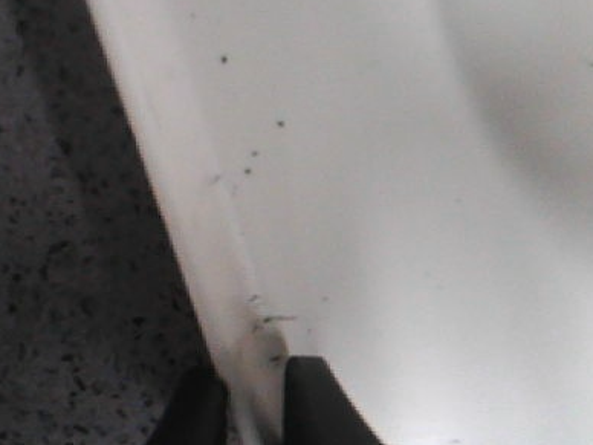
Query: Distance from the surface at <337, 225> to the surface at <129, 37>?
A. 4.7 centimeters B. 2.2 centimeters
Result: A. 4.7 centimeters
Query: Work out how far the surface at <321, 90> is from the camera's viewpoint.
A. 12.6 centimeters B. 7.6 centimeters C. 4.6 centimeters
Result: A. 12.6 centimeters
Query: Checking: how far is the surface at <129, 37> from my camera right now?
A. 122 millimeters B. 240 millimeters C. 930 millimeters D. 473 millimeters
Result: A. 122 millimeters
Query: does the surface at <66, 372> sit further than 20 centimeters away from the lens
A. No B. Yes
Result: A. No
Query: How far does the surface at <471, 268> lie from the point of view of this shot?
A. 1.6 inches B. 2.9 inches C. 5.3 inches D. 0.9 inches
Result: C. 5.3 inches
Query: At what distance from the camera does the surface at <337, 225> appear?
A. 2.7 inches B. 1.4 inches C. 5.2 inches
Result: C. 5.2 inches
